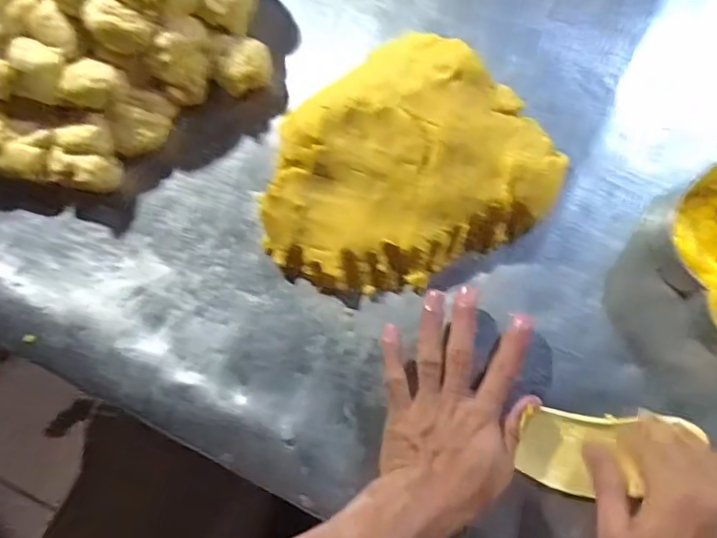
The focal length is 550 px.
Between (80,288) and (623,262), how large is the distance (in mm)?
481

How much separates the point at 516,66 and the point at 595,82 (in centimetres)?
7.7

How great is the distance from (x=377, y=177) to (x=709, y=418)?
346mm

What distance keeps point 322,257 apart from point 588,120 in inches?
11.08

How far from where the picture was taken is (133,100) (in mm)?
546

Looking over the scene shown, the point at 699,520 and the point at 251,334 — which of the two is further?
the point at 251,334

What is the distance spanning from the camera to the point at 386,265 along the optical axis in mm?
476

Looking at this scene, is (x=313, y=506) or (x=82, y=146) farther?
(x=82, y=146)

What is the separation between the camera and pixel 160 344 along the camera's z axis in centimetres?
50.2

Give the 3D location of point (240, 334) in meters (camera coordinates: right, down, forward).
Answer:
(-0.101, 0.059, 0.502)

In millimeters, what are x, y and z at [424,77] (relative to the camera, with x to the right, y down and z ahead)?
(58, -160, 463)

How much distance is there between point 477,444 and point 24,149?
472mm

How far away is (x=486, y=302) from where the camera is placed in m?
0.465

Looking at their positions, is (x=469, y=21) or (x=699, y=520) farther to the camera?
(x=469, y=21)

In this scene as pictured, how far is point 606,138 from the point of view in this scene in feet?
1.632

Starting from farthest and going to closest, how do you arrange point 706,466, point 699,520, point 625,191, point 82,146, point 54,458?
1. point 54,458
2. point 82,146
3. point 625,191
4. point 706,466
5. point 699,520

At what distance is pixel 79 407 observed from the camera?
1374mm

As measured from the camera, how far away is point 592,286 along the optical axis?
0.457 metres

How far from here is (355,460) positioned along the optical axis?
1.442 ft

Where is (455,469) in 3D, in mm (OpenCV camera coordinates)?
(71, 145, 382)

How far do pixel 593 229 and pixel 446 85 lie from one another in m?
0.179

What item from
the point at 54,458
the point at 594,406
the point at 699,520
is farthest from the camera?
the point at 54,458

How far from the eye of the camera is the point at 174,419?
0.470 m
